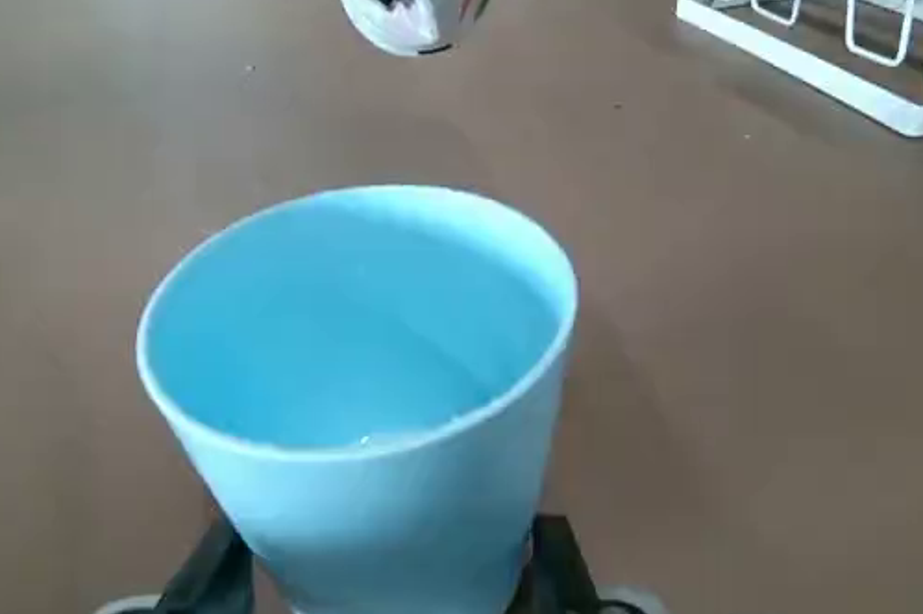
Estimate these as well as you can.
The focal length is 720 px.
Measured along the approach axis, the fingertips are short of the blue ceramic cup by 2.1 cm.
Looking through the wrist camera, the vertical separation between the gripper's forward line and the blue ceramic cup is 3.7 cm up.
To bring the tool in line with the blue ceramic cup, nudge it left.
